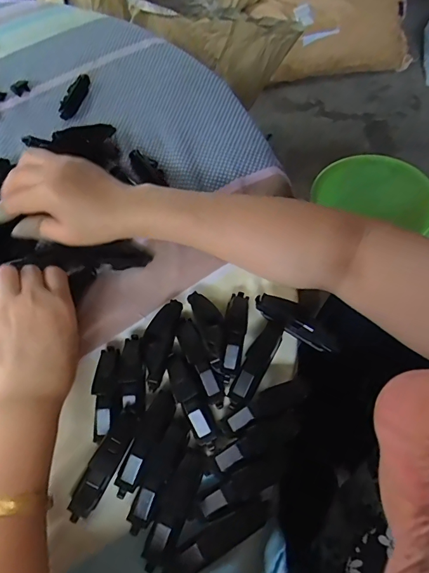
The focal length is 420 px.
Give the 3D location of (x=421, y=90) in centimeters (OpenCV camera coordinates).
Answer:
(94.9, -89.6, 192.5)

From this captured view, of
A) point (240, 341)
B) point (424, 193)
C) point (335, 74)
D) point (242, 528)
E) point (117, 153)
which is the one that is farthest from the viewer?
point (335, 74)

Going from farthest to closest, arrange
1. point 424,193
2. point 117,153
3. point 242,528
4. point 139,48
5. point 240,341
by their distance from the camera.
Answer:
point 424,193
point 139,48
point 117,153
point 240,341
point 242,528

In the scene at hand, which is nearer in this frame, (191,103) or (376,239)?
(376,239)

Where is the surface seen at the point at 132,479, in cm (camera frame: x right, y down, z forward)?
(-5.9, 13.8, 30.2)

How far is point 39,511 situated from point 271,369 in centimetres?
19.4

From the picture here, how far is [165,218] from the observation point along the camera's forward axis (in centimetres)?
37.1

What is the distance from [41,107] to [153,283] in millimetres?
330

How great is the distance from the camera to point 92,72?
0.594 metres

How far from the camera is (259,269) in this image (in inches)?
15.22

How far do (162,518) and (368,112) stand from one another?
1.922 m

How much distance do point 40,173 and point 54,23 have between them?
452mm

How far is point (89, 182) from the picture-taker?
0.360 m

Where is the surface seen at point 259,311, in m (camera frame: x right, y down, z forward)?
(0.040, 0.022, 0.375)

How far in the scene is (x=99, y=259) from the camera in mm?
400

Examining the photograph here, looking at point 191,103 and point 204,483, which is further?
point 191,103

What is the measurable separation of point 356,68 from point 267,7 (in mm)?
472

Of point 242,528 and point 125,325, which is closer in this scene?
point 242,528

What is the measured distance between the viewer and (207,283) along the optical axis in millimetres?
391

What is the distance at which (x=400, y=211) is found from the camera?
4.171 ft

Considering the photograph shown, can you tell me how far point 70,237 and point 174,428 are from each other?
189 millimetres

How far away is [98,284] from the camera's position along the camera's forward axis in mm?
395

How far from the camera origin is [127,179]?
46.8 centimetres
